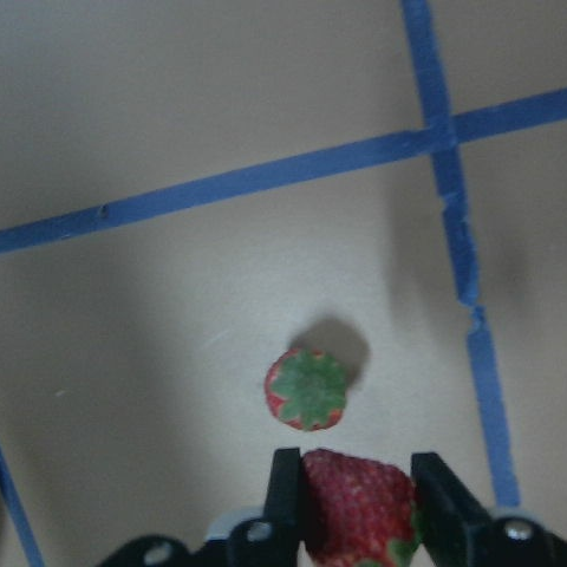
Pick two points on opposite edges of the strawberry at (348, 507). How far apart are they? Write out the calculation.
True size: about 2.7 cm
Endpoints: (306, 507), (416, 507)
Apparent size = 416 - 306 = 110 px
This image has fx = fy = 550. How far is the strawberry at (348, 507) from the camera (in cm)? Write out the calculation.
Depth = focal length * true size / apparent size = 550 * 2.7 / 110 = 13.5 cm
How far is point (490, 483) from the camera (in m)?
0.218
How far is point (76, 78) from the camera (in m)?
0.213
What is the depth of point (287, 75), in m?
0.196
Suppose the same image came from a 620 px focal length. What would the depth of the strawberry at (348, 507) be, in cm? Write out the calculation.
Depth = focal length * true size / apparent size = 620 * 2.7 / 110 = 15.2 cm
